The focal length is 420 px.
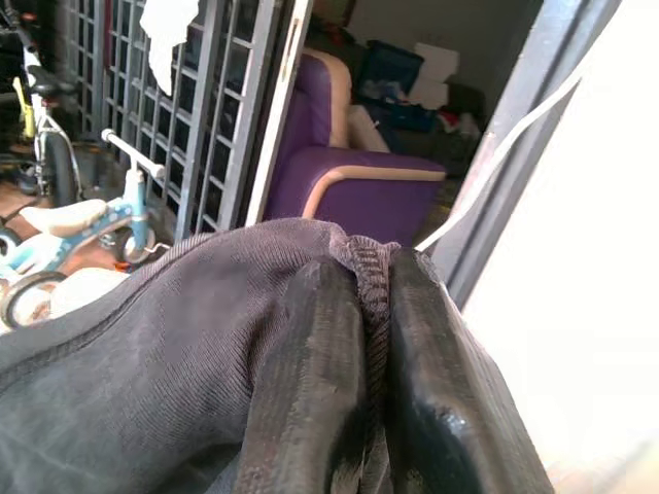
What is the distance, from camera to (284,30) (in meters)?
1.048

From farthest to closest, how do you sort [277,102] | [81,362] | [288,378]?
[277,102] → [81,362] → [288,378]

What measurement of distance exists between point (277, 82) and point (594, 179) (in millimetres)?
801

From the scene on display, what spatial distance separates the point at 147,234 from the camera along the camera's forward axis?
137.5cm

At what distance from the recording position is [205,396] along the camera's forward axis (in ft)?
0.298

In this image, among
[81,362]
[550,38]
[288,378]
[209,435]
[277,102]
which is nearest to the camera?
[288,378]

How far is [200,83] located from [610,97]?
964 millimetres

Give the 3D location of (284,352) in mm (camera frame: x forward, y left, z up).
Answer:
(63, 7, -17)

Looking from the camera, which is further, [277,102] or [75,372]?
[277,102]

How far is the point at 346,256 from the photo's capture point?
8.5 cm

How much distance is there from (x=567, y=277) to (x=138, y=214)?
3.915 ft

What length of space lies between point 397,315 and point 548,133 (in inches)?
25.94

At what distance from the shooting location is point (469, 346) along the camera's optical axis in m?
0.063

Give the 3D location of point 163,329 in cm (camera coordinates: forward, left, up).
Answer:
(10.4, 4.1, -2.2)

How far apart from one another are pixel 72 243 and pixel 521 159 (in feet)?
3.798

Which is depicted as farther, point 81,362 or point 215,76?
point 215,76

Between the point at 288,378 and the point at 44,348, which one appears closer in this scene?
the point at 288,378

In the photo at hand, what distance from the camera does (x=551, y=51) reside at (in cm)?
57.8

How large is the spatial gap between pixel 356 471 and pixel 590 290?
26.30 inches

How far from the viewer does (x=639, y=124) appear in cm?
55.6

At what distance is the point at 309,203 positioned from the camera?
4.653 feet

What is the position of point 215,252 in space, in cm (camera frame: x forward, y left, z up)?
(11.2, 3.0, -0.3)

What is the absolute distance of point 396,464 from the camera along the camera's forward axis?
6.6cm
